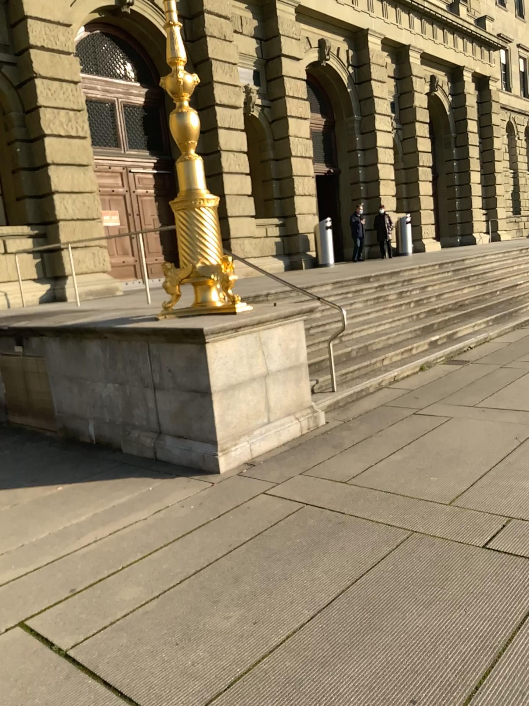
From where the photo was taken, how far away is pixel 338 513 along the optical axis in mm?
3523

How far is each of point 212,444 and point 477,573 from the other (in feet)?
7.81

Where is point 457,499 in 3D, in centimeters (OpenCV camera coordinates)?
(115, 91, 350)

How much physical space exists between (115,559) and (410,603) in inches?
63.0

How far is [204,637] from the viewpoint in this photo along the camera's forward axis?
2.47m

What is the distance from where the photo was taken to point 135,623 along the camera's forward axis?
2.62 meters

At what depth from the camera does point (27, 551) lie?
11.2ft

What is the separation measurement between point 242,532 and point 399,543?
2.94ft

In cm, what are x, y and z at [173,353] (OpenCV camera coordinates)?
(-72, 6, 475)

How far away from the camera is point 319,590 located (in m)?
2.71

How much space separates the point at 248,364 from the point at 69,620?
2587mm

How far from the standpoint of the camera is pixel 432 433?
15.4 ft

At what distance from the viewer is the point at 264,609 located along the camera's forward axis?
8.57 feet

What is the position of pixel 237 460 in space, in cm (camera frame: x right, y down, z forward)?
(-21, 93, 479)

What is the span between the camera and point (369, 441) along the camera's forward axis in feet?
15.6

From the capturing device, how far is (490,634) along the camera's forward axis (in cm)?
227

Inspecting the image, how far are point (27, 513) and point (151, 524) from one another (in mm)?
932
